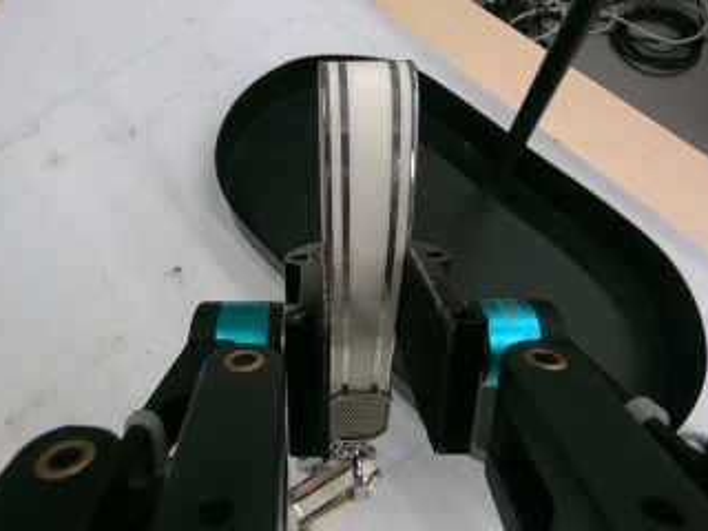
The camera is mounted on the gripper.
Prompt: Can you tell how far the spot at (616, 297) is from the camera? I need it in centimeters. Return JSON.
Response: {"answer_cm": 28.6}

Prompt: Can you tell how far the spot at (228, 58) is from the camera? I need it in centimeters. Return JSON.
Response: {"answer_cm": 35.2}

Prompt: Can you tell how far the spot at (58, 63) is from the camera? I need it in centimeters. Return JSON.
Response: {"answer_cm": 34.7}

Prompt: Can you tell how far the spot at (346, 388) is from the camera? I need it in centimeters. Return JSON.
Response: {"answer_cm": 12.0}

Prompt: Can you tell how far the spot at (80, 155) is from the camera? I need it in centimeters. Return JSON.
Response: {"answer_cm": 31.0}

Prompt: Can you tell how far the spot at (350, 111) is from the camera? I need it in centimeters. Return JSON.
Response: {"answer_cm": 8.9}

